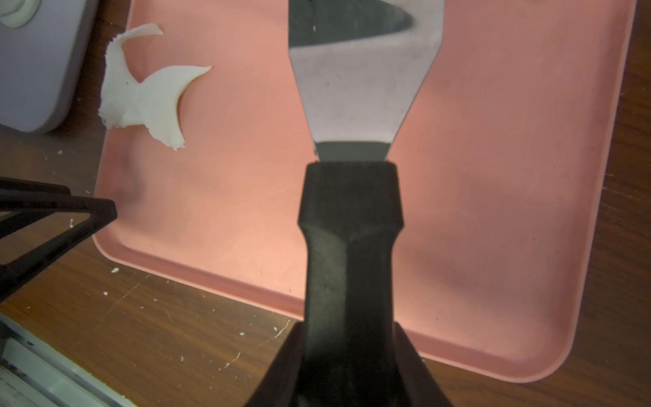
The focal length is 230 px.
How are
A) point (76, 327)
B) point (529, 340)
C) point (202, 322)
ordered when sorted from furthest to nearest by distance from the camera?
point (76, 327) > point (202, 322) > point (529, 340)

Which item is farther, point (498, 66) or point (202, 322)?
point (202, 322)

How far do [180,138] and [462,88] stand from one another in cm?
24.3

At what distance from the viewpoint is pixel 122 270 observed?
0.696 ft

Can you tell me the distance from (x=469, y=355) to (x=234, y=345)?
0.601ft

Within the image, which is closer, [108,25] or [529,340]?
[529,340]

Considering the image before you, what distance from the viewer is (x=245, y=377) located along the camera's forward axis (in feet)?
0.623

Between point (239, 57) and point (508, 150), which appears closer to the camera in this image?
point (508, 150)

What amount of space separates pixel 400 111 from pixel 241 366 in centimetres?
21.8

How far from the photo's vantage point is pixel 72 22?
235mm

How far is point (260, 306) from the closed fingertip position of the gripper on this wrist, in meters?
0.110

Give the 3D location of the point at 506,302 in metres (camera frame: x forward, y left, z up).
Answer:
(0.161, -0.120, -0.062)

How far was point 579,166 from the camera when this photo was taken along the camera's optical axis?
0.158 metres

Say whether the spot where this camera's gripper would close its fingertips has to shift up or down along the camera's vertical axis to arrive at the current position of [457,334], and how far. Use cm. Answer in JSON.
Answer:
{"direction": "down", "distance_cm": 3.5}

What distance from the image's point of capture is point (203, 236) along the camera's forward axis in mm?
199

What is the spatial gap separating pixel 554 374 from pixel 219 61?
0.348m

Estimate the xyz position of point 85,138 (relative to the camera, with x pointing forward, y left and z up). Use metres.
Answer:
(0.225, 0.248, 0.063)

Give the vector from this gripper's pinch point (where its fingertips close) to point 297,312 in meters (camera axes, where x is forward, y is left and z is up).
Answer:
(0.086, 0.030, -0.027)

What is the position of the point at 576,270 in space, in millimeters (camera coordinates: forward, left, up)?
(154, -163, -40)

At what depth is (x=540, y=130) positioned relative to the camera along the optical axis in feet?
0.540

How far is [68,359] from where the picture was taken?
0.717 ft

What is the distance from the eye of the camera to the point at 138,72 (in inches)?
8.60

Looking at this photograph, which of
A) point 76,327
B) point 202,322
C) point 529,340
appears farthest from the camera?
point 76,327

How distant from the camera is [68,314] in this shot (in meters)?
0.220

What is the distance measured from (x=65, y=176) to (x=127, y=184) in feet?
0.242

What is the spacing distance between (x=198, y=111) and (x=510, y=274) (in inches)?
11.11

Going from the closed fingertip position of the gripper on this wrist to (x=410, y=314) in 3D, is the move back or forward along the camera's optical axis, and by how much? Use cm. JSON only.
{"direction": "forward", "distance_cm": 7.5}
